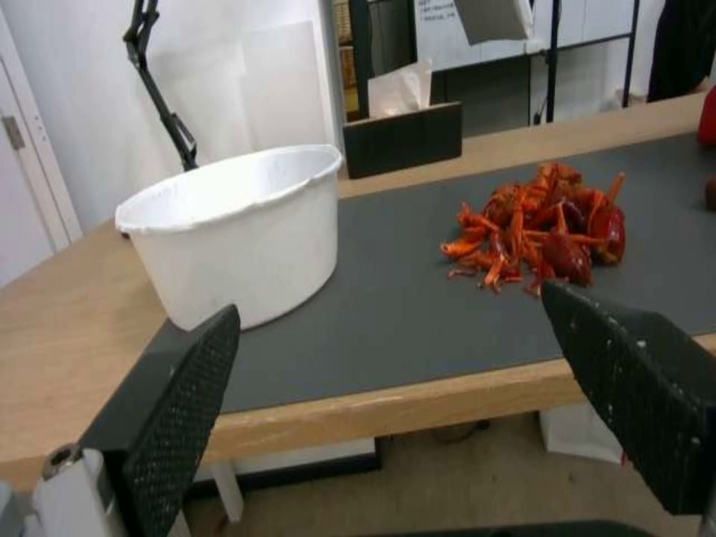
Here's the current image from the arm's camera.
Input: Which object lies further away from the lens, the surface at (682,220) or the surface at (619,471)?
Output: Comparing the surface at (682,220) with the surface at (619,471), the object at greater depth is the surface at (619,471).
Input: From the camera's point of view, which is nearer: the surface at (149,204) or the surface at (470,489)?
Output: Between the surface at (149,204) and the surface at (470,489), the lens is nearest to the surface at (149,204).
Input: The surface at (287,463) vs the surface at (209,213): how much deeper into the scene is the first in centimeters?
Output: The offset in depth of the surface at (287,463) relative to the surface at (209,213) is 62.4 cm.
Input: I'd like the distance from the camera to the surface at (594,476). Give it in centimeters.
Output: In camera coordinates, the surface at (594,476) has a depth of 97.0 cm.
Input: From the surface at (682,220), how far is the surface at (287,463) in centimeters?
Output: The surface at (682,220) and the surface at (287,463) are 102.5 cm apart.
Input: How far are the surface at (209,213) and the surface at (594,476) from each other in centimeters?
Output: As the crow flies, the surface at (209,213) to the surface at (594,476) is 106.5 cm.
